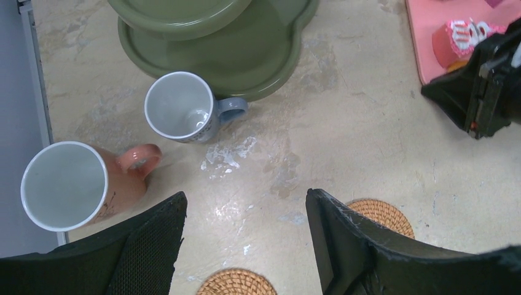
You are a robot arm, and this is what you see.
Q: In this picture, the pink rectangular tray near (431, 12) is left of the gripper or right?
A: right
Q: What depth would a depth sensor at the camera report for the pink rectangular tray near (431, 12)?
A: 35.0 cm
